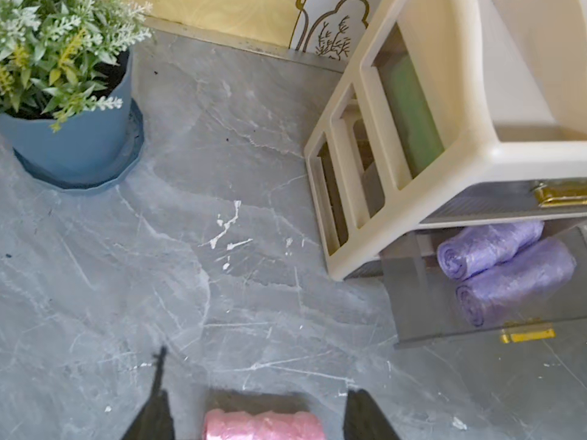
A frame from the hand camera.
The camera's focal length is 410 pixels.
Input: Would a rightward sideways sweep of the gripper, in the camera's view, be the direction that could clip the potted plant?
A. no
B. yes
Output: A
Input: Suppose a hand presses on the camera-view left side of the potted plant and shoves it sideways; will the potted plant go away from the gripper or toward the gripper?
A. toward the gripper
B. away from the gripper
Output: A
